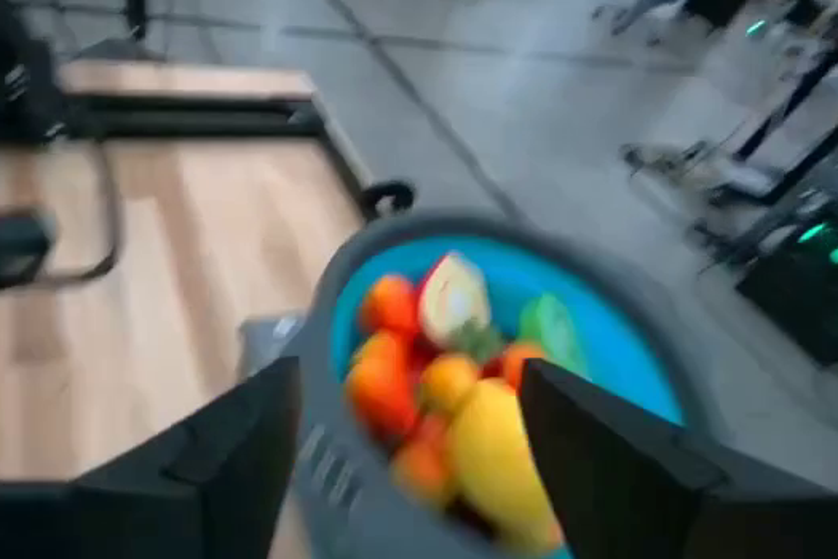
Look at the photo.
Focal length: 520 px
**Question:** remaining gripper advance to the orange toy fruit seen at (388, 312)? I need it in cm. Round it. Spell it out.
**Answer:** fourteen centimetres

